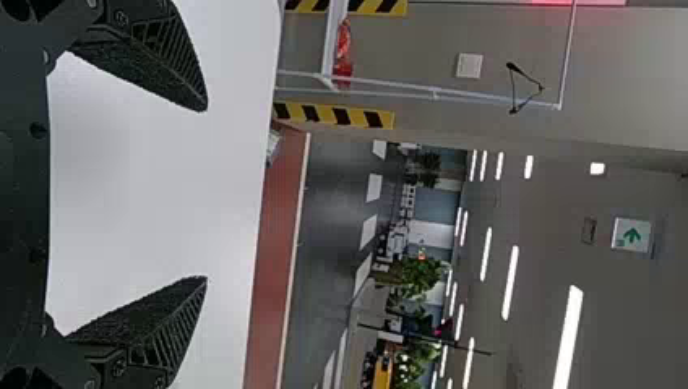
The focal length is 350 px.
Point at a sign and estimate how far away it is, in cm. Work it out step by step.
Pixel: (632, 235)
Endpoints: (629, 251), (634, 219)
Apparent span = √((634 − 629)² + (251 − 219)²) = 32 px
True span ≈ 23.3 cm
Distance from the camera = focal length × true span / apparent span = 350 × 23.3 / 32 = 254.8 cm
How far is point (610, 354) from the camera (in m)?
2.816
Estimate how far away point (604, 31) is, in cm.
170.4
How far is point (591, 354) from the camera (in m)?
3.100
